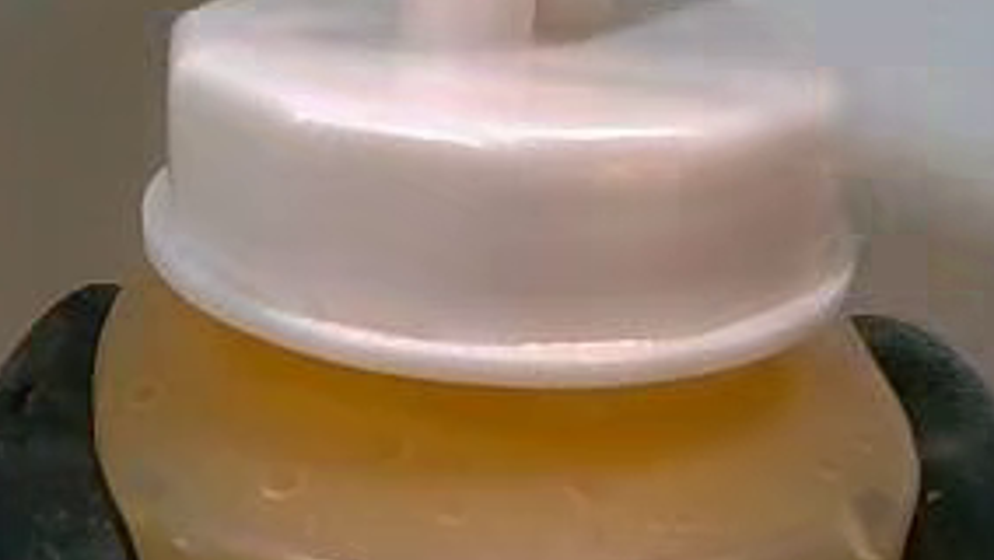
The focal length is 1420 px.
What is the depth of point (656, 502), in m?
0.06
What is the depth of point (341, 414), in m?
0.06
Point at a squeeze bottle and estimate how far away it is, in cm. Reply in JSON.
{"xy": [502, 435], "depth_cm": 6.1}
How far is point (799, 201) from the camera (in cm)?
6.1
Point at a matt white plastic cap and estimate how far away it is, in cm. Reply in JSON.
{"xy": [411, 187], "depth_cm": 5.8}
